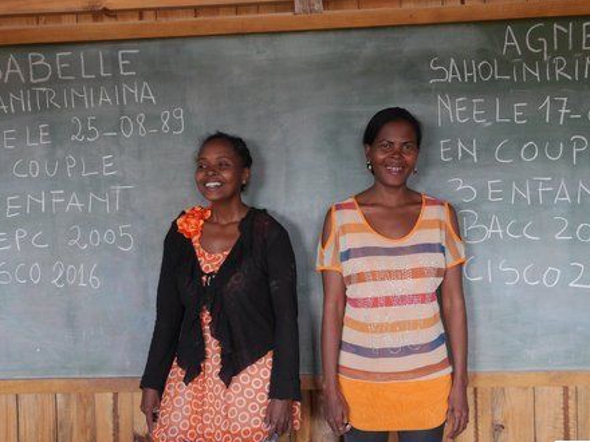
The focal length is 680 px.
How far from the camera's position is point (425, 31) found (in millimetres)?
2574

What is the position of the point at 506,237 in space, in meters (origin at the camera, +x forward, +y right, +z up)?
(2.58, 0.80, -0.06)

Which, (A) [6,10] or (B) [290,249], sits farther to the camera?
(A) [6,10]

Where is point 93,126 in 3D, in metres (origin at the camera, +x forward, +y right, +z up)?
(2.67, -0.79, 0.37)

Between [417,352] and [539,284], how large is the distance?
700 millimetres

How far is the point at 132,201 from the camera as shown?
2.66 m

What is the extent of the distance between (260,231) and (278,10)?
933 mm

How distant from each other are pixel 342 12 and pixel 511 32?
0.64m

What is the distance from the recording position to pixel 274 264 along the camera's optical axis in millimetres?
2223

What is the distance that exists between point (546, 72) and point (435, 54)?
422 millimetres

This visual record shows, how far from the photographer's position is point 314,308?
2.64m

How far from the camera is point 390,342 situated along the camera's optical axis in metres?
2.18

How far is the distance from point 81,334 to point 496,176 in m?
1.73

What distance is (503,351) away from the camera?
2.61 meters

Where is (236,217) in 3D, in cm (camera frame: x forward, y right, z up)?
(234, -20, 1)

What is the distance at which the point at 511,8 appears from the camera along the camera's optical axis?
253 centimetres

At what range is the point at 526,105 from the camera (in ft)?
8.42

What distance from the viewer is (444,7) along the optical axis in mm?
2549

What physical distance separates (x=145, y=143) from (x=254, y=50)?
0.56m
